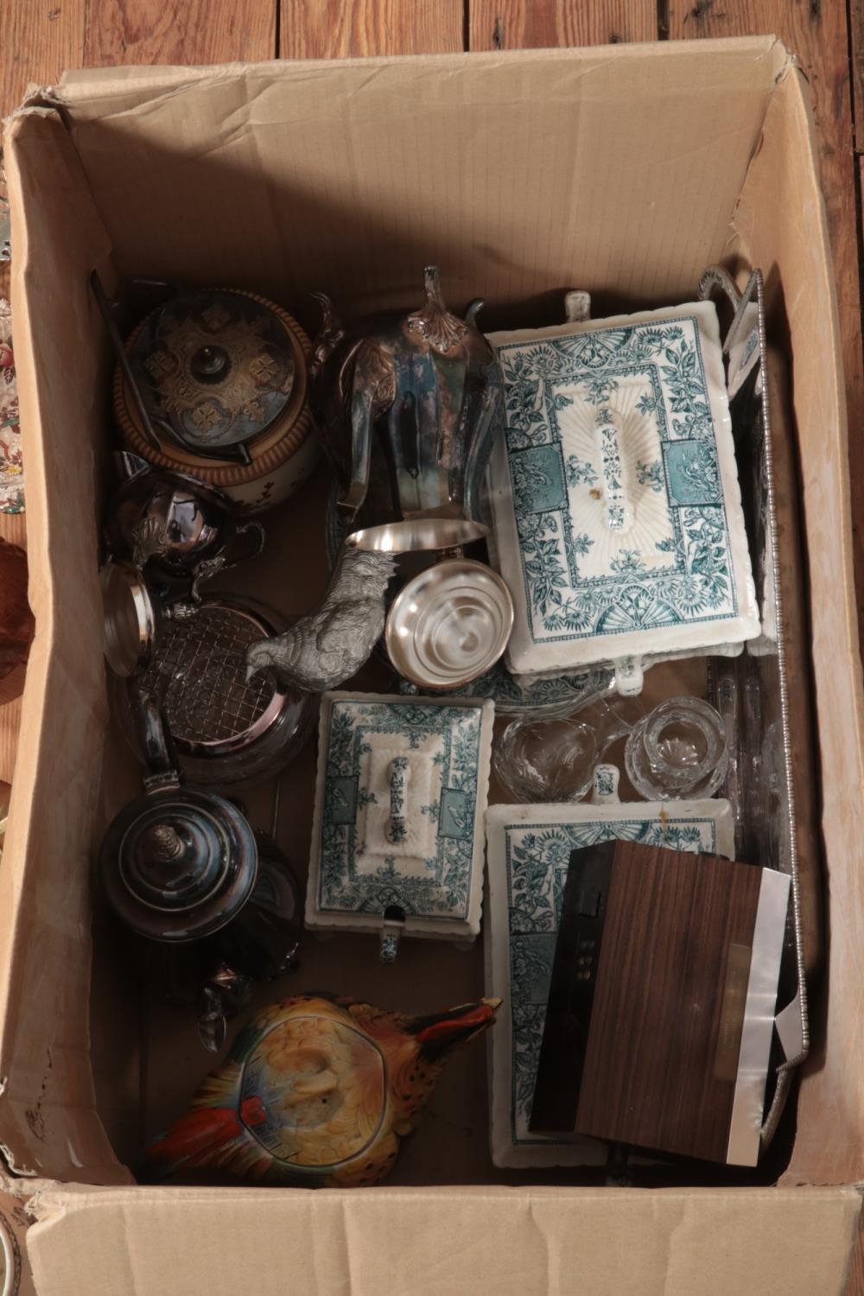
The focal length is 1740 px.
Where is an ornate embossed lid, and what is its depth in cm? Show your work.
Position in the image: (214, 370)
Opposite edges: (183, 295), (249, 459)
Size in pixels = √((249 − 183)² + (459 − 295)²) = 177 px
Real size ≈ 11.5 cm
Distance = focal length × real size / size in pixels = 1740 × 11.5 / 177 = 113.1 cm
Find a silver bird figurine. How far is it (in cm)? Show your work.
Position in the image: (331, 627)
Opposite edges: (280, 683), (394, 559)
Size in pixels = √((394 − 280)² + (683 − 559)²) = 168 px
Real size ≈ 10.5 cm
Distance = focal length × real size / size in pixels = 1740 × 10.5 / 168 = 108.8 cm
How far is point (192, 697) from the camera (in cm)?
112.8
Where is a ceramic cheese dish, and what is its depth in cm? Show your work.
Position in the image: (535, 936)
Opposite edges: (492, 1158), (613, 769)
Size in pixels = √((613 − 492)² + (1158 − 769)²) = 407 px
Real size ≈ 26.5 cm
Distance = focal length × real size / size in pixels = 1740 × 26.5 / 407 = 113.3 cm
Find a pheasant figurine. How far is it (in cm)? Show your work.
Position in the image: (319, 1091)
Opposite edges: (150, 1164), (500, 1000)
Size in pixels = √((500 − 150)² + (1164 − 1000)²) = 387 px
Real size ≈ 22.5 cm
Distance = focal length × real size / size in pixels = 1740 × 22.5 / 387 = 101.2 cm
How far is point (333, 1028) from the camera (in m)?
1.024
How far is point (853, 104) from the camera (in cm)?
130.3
